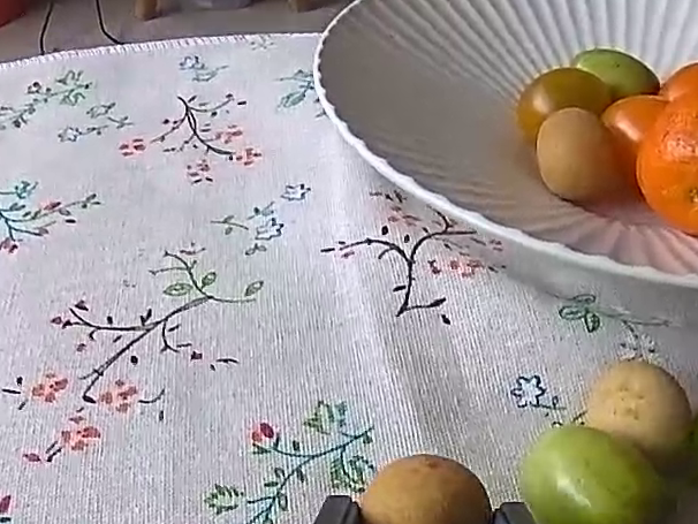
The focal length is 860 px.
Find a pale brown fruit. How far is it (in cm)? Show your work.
Location: (636, 405)
Edges: (595, 378), (691, 438)
Apparent size = √((691 − 595)² + (438 − 378)²) = 113 px
True size ≈ 2.5 cm
Distance from the camera = focal length × true size ÷ apparent size = 860 × 2.5 ÷ 113 = 19.0 cm
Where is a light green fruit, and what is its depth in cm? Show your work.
Location: (592, 487)
Edges: (519, 476), (672, 515)
Apparent size = √((672 − 519)² + (515 − 476)²) = 158 px
True size ≈ 3.3 cm
Distance from the camera = focal length × true size ÷ apparent size = 860 × 3.3 ÷ 158 = 18.0 cm
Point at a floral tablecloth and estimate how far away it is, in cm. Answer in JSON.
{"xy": [81, 272], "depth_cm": 23.4}
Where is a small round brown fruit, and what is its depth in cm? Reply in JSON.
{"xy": [427, 515], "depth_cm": 14.4}
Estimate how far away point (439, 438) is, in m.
0.197
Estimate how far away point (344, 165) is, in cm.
26.9
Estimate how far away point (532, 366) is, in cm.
21.4
